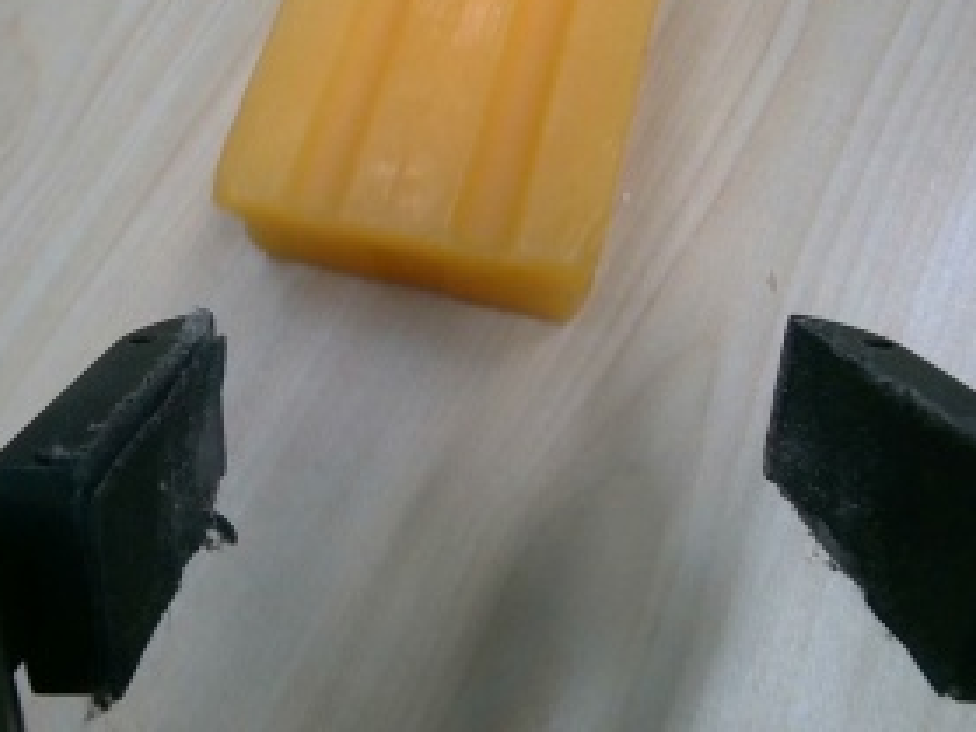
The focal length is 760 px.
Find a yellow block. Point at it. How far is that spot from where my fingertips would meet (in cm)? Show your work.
Where the fingertips would meet: at (495, 362), depth: about 11.4 cm
Yellow block: at (421, 162), depth: about 13.4 cm
Forward = object depth - fingertip depth = 13.4 - 11.4 = 2.0 cm
Right of the fingertips: about -1.1 cm
Down from the fingertips: about -3.4 cm
Total distance = sqrt(forward^2 + right^2 + down^2) = sqrt(2.0^2 + (-1.1)^2 + (-3.4)^2) = 4.1 cm
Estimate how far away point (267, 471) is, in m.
0.151
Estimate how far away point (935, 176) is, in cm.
15.4
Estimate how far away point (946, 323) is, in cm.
14.5
